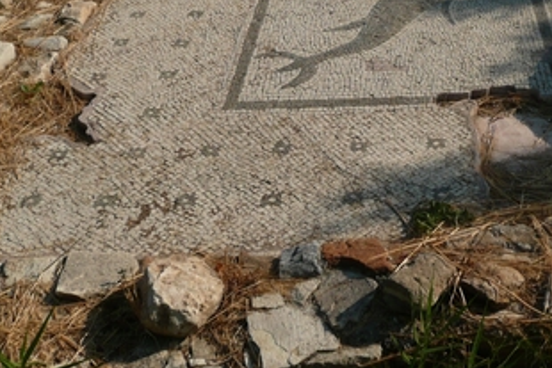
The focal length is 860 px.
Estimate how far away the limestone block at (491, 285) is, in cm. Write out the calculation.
Edge pixels: (459, 282), (524, 282)
Actual span ≈ 15.7 cm
Span in pixels = 524 - 459 = 65 px
Depth = focal length · actual span / span in pixels = 860 · 15.7 / 65 = 207.7 cm
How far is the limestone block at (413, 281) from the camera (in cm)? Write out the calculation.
Edge pixels: (388, 307), (449, 261)
Actual span ≈ 18.8 cm
Span in pixels = √((449 - 388)² + (307 - 261)²) = 76 px
Depth = focal length · actual span / span in pixels = 860 · 18.8 / 76 = 212.7 cm
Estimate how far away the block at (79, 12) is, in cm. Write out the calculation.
Edge pixels: (58, 12), (93, 12)
Actual span ≈ 13.6 cm
Span in pixels = 93 - 58 = 35 px
Depth = focal length · actual span / span in pixels = 860 · 13.6 / 35 = 334.2 cm
